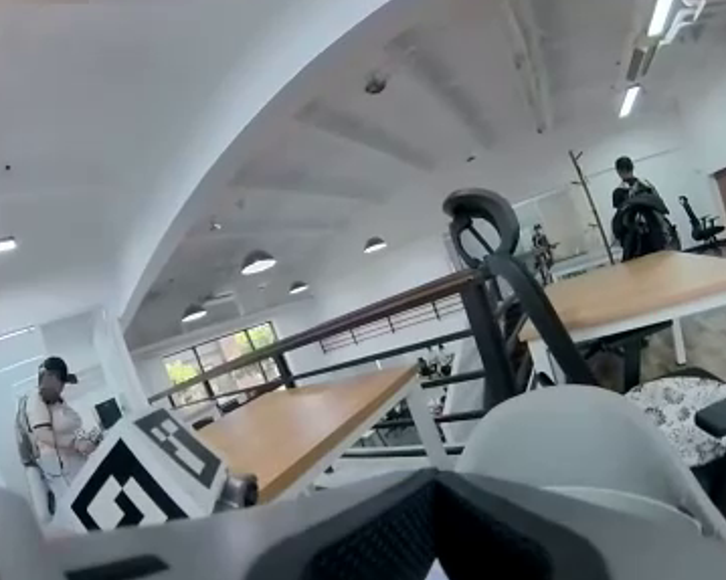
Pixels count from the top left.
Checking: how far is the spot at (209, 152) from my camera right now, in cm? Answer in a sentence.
Relative to the camera, the spot at (209, 152) sits at a depth of 179.3 cm.
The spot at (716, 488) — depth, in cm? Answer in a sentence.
From the lens, the spot at (716, 488) is about 23.9 cm away.
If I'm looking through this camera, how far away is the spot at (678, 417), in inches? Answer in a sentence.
The distance between the lens and the spot at (678, 417) is 18.2 in.
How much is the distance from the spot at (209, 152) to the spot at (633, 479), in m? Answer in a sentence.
The vector from the spot at (209, 152) to the spot at (633, 479) has a length of 2.261 m.
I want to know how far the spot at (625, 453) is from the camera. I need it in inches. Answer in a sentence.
The spot at (625, 453) is at a depth of 9.4 in.
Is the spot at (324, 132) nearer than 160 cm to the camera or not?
no
